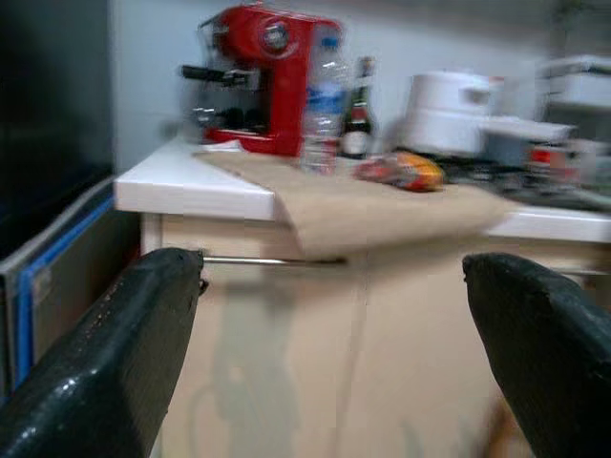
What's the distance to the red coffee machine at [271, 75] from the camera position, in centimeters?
80.6 centimeters

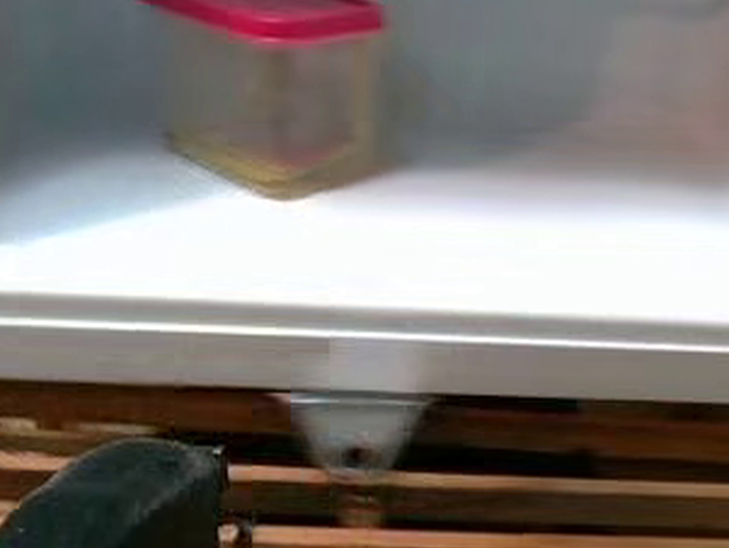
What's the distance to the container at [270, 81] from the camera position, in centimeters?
37.5 centimeters

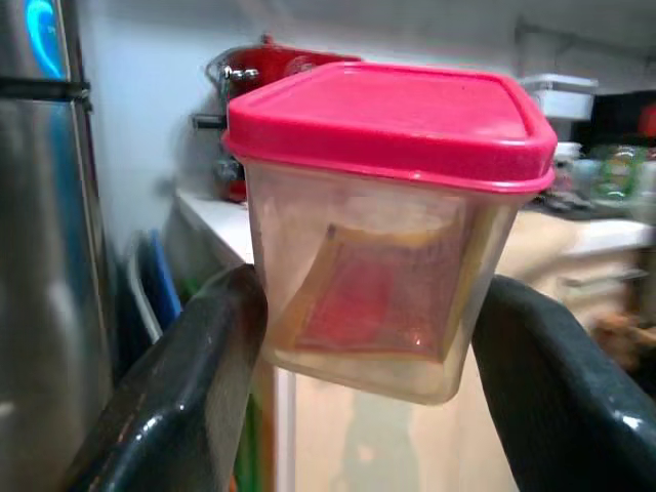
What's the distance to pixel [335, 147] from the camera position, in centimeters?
7.2 centimeters

